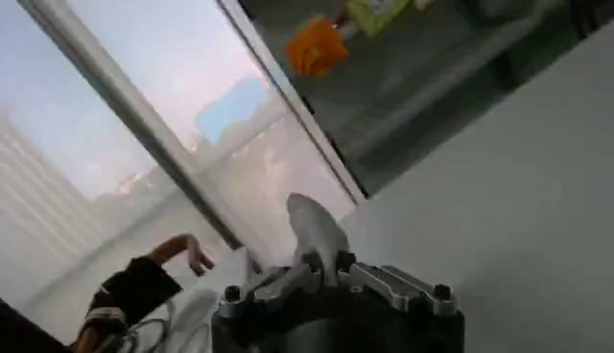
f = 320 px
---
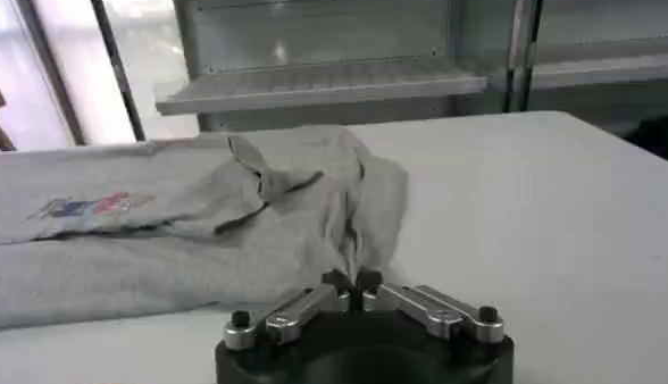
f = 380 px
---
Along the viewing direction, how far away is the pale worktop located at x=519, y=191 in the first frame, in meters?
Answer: I'd estimate 0.4 meters.
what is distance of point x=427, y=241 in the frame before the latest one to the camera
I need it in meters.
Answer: I'd say 0.4 meters.
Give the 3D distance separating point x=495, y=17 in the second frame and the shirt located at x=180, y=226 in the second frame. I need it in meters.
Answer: It comes to 1.0 meters.
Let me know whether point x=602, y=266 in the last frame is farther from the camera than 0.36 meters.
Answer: No.
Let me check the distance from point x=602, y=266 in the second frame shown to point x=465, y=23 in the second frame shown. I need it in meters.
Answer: The distance is about 1.2 meters.
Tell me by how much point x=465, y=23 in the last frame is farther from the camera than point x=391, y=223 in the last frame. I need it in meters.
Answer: 0.9 meters.
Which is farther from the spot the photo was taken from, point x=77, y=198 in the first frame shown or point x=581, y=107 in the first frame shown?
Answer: Point x=77, y=198 in the first frame shown is more distant.
